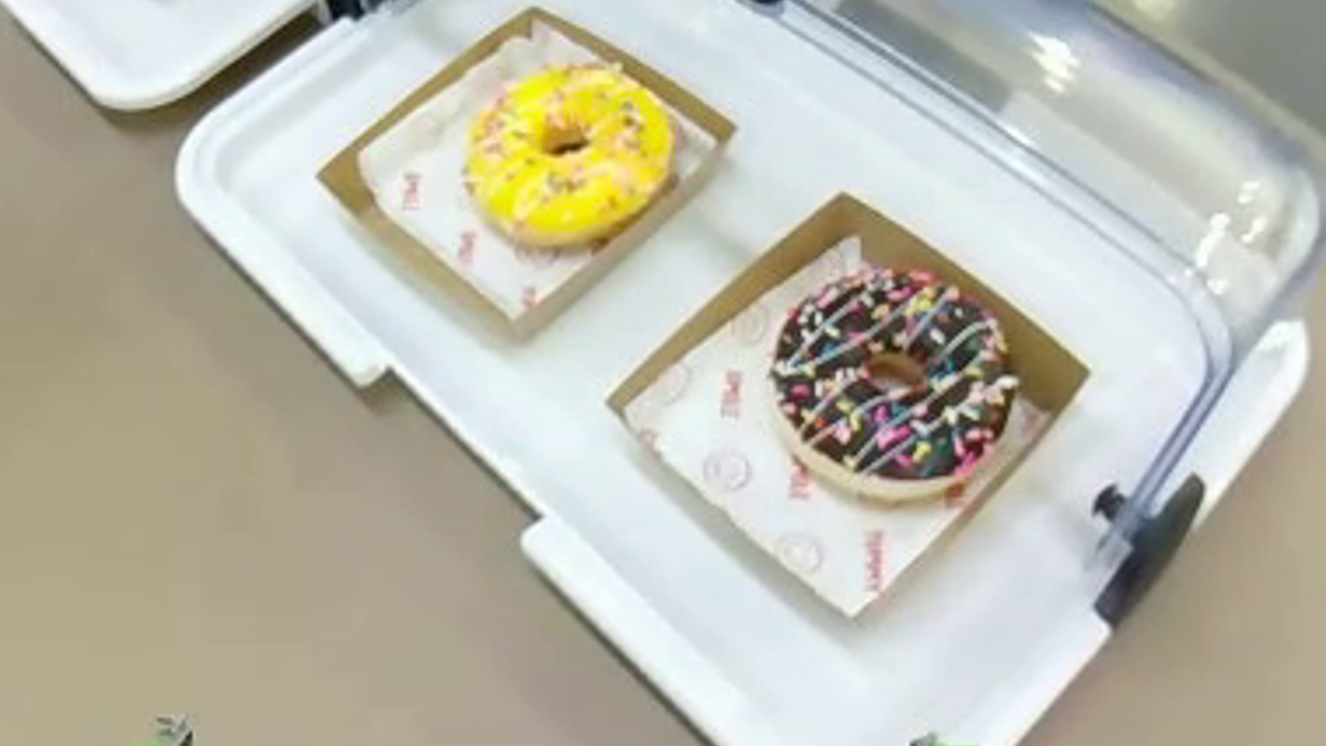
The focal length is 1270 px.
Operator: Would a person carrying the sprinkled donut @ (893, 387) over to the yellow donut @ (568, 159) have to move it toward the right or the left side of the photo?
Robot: left
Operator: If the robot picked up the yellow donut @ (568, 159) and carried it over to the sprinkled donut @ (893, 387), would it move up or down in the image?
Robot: down
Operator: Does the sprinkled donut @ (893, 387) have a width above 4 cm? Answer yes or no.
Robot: yes
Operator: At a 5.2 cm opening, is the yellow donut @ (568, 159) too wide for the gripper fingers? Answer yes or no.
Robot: yes
